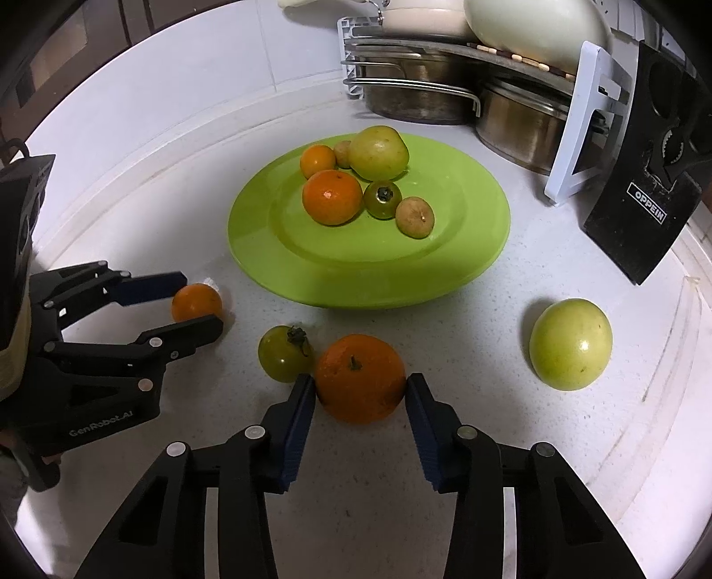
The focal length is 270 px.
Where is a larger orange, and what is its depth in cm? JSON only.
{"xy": [359, 377], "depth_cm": 10.4}
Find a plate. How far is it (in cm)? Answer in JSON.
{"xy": [362, 262], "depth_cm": 17.1}
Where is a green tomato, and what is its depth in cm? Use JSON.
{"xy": [572, 336], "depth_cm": 9.9}
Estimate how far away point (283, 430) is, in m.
0.078
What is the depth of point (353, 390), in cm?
10.3
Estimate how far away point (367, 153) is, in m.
0.192
